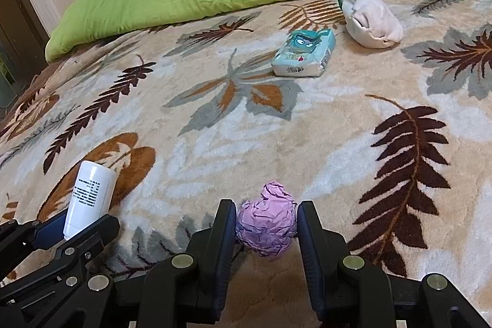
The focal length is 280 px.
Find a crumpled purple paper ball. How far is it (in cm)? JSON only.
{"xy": [267, 226], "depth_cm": 11.2}
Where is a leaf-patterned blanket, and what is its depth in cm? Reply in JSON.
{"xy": [473, 185], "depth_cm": 13.7}
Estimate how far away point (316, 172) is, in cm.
18.4
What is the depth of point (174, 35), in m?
0.481
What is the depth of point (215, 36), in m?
0.423
